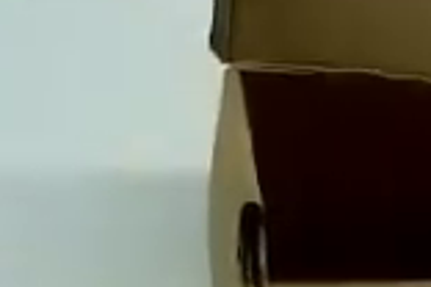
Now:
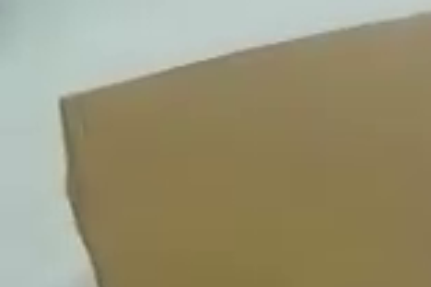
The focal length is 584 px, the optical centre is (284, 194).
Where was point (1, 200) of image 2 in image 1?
[108, 130]
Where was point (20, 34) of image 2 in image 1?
out of view
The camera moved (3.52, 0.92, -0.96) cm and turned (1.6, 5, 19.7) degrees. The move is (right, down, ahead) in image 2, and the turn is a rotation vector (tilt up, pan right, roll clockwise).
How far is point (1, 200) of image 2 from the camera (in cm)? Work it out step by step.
In image 1: (108, 130)
Lens distortion: too large to triangulate
Estimated depth ≈ 29.7 cm
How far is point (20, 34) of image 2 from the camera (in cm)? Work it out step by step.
In image 1: out of view, so can't triangulate
Estimated depth ≈ 44.1 cm
